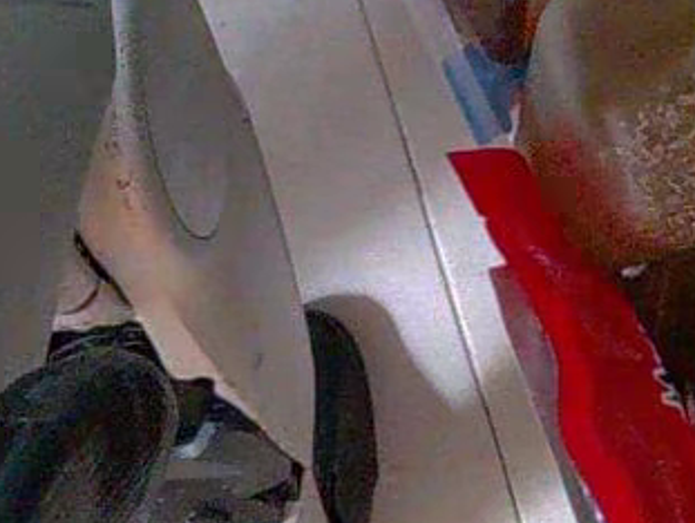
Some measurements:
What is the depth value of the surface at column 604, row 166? 172 millimeters.
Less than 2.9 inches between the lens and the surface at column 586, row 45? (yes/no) No.
